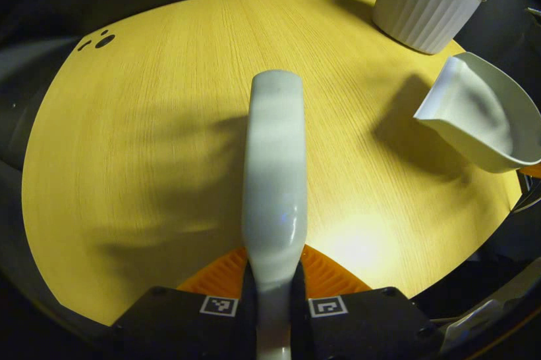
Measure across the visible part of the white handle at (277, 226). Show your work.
True span: about 3.3 cm
Edges: (242, 225), (306, 228)
Span in pixels = sqrt((306 - 242)^2 + (228 - 225)^2) = 64 px
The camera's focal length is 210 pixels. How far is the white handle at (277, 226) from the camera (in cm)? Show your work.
Depth = focal length * true span / span in pixels = 210 * 3.3 / 64 = 10.8 cm
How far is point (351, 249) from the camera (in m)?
0.162
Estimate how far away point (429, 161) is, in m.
0.198
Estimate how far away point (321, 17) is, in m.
0.310
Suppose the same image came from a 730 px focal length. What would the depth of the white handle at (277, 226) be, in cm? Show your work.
Depth = focal length * true span / span in pixels = 730 * 3.3 / 64 = 37.6 cm
